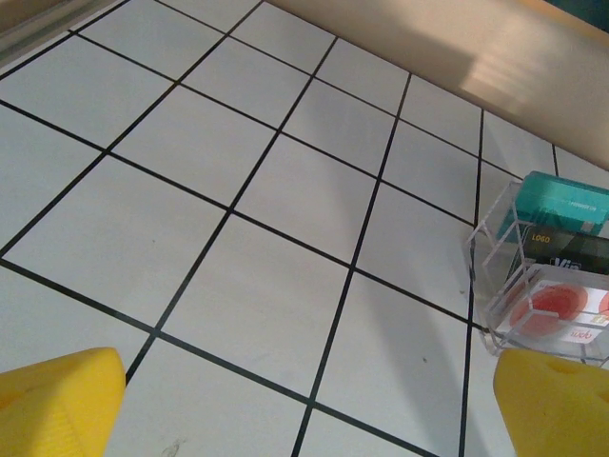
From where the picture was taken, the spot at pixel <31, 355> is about 19.2 centimeters away.
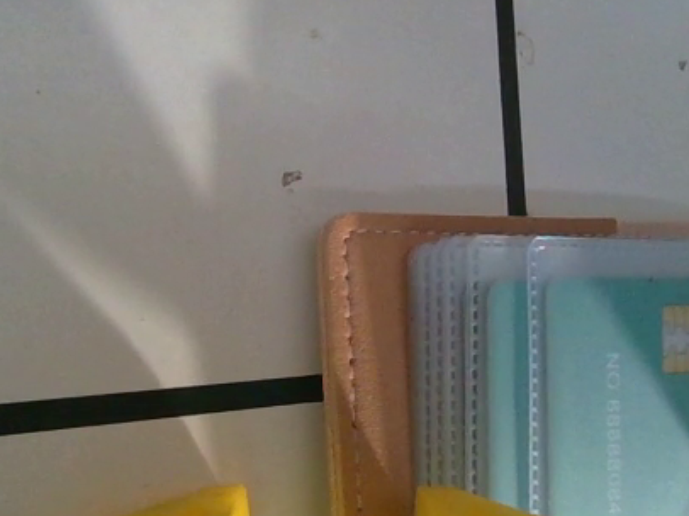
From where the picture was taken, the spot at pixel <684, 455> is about 10.9 centimeters away.
